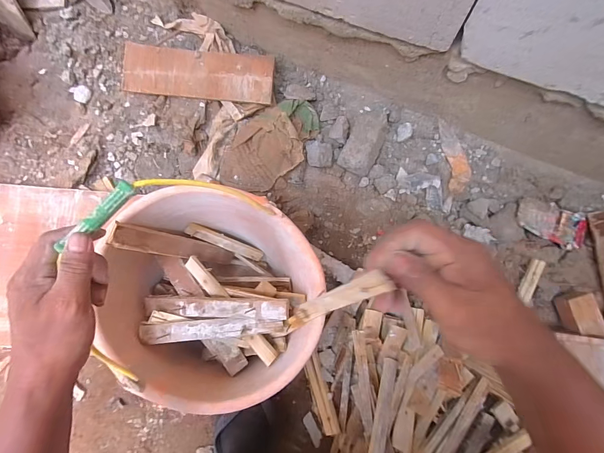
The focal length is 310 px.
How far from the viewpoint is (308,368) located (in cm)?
57.6

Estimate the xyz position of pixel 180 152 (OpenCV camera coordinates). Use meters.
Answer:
(-0.262, -0.160, 0.672)

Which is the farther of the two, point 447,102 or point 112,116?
point 112,116

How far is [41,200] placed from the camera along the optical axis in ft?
2.06

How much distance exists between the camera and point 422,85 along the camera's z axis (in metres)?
0.57

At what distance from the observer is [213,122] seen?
670 mm

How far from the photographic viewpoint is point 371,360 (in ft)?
1.70

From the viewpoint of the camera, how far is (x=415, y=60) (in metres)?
0.53

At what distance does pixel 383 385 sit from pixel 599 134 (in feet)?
1.73

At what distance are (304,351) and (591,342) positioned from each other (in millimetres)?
535

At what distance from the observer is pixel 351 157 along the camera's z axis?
2.057 feet

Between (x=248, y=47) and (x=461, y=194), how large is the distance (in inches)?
21.68

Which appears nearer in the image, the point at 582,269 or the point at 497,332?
the point at 497,332

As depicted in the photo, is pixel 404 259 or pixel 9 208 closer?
pixel 404 259

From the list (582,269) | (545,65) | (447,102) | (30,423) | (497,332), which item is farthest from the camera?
(582,269)

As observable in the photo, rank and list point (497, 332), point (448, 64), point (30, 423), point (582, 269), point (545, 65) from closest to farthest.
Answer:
point (497, 332) < point (30, 423) < point (545, 65) < point (448, 64) < point (582, 269)

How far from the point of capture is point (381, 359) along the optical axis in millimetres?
528

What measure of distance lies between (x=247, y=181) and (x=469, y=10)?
0.46 meters

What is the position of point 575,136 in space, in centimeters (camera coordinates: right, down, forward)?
(45.5, -15.0, 51.9)

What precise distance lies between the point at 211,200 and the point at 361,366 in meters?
0.35

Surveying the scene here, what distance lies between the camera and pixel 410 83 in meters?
0.58

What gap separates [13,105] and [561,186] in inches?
47.26

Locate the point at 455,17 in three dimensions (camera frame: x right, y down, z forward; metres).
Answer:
(0.204, -0.278, 0.414)
